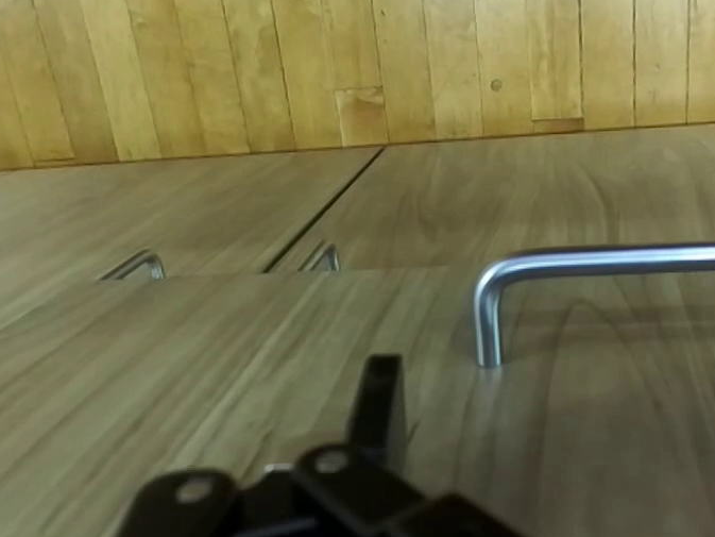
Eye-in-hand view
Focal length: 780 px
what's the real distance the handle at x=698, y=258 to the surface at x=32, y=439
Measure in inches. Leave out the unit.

6.8

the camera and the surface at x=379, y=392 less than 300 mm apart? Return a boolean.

true

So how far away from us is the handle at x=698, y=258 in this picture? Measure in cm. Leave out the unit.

18.3

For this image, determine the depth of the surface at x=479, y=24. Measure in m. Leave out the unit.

0.870

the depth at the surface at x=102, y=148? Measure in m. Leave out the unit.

1.031

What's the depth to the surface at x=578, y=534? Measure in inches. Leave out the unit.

5.6

